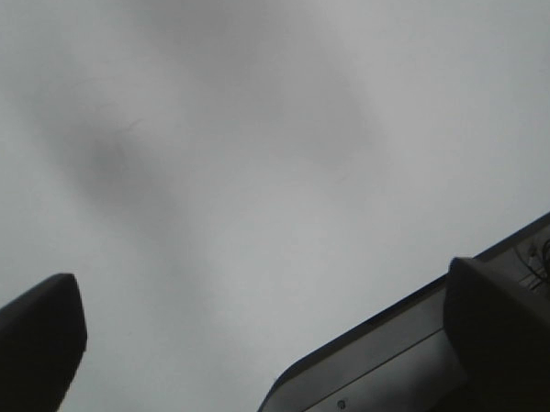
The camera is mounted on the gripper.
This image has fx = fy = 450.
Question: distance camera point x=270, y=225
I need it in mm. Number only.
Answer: 269

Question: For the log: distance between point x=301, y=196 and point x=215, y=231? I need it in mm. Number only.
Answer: 55

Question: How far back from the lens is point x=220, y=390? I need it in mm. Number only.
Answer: 287

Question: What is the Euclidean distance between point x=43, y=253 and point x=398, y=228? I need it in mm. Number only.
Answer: 207

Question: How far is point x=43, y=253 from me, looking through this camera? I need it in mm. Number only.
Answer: 246

